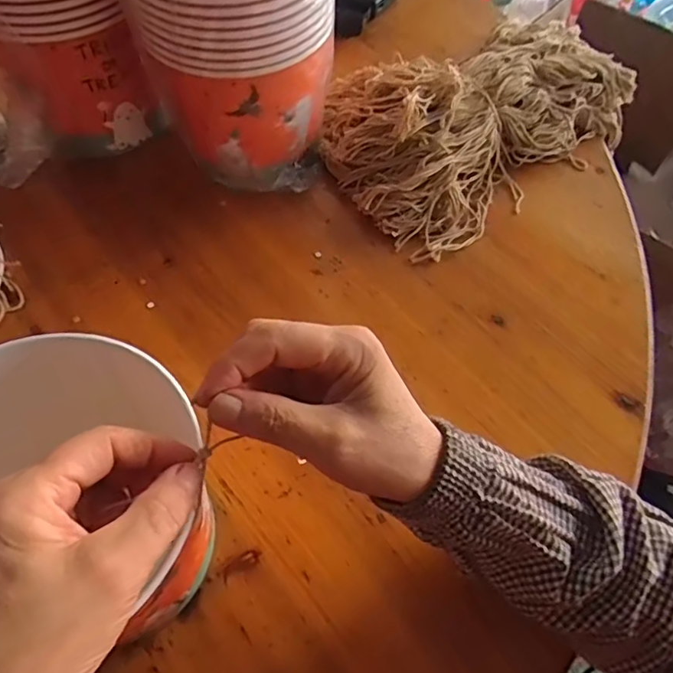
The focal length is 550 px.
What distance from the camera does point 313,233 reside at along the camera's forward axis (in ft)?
1.679

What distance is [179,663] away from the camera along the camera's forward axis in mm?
334

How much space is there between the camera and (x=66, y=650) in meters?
0.172

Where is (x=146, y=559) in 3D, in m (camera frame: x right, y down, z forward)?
(-0.069, 0.081, 0.198)

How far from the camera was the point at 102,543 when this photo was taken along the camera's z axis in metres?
0.192

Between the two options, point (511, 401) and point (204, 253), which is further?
point (204, 253)

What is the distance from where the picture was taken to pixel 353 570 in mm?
362

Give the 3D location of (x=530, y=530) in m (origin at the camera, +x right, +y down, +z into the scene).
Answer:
(0.096, 0.095, 0.267)

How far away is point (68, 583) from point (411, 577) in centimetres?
24.0

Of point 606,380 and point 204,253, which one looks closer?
point 606,380

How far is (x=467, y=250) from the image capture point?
50.1cm

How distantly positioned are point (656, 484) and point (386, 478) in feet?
1.802

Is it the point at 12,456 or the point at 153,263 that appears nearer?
the point at 12,456

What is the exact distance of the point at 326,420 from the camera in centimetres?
23.0

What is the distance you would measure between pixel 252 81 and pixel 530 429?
345mm

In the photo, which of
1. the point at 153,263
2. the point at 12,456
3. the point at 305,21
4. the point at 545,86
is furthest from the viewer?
the point at 545,86

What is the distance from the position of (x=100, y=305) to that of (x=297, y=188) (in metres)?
0.209

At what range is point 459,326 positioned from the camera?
1.513 ft

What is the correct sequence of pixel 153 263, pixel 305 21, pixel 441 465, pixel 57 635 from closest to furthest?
pixel 57 635
pixel 441 465
pixel 305 21
pixel 153 263

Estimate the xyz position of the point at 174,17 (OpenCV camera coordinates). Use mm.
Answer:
(-111, -218, 377)

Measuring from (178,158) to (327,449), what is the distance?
423 millimetres

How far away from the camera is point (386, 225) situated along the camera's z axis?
0.504 meters

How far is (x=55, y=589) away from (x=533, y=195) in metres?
0.509
